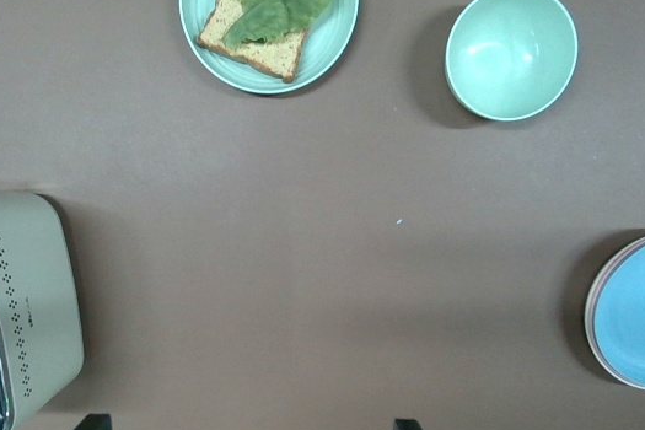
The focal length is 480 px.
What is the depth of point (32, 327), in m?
0.491
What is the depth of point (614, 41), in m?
0.535
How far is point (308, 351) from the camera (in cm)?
60.9
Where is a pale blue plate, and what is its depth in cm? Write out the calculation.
Position in the image: (629, 301)
Opposite edges: (628, 246), (628, 383)
Size in pixels = 383 - 246 = 137 px
True size ~ 16.6 cm
Distance from the camera = focal length * true size / size in pixels = 480 * 16.6 / 137 = 58.2 cm
